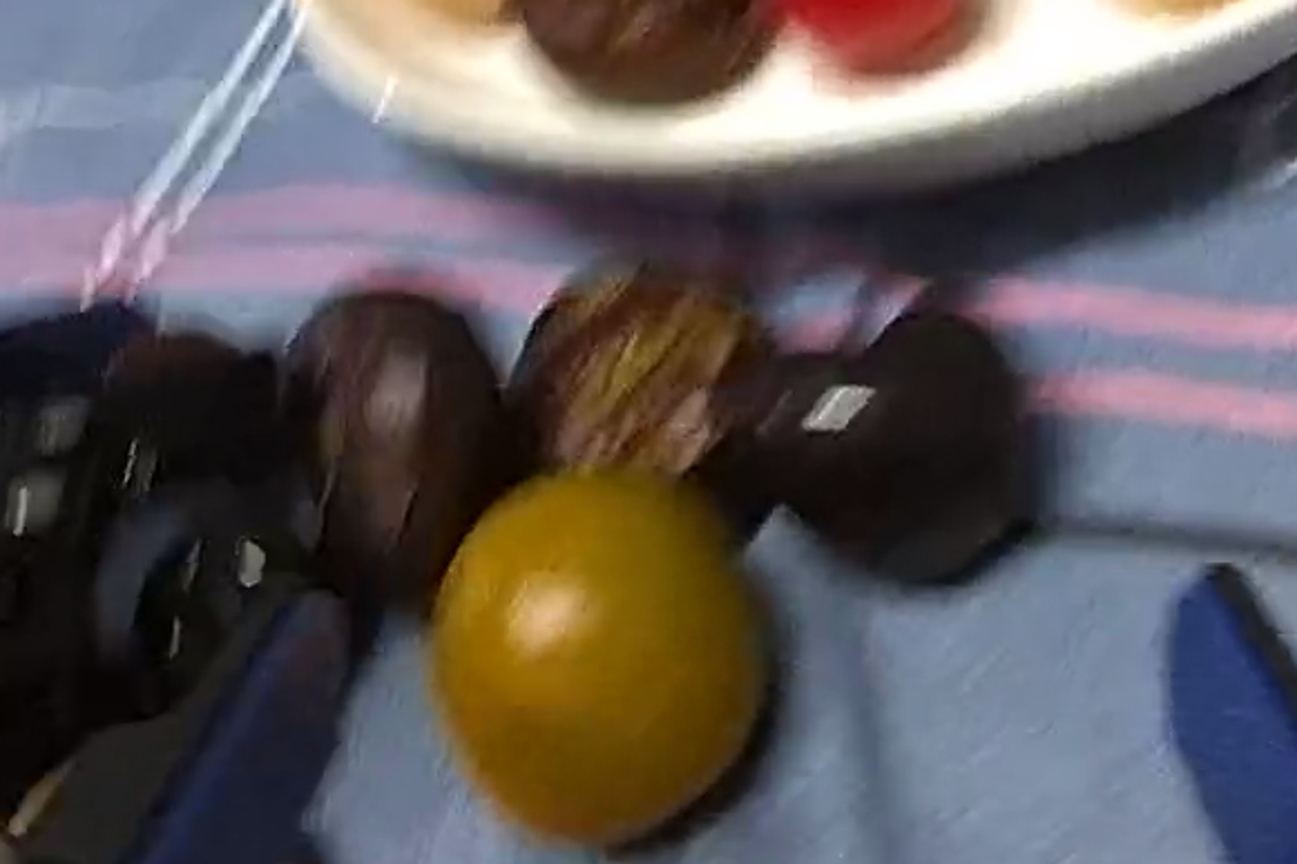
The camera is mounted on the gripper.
1. Would a 2.4 centimeters slot accommodate the yellow-green fruit widthwise?
a) No b) Yes
a) No
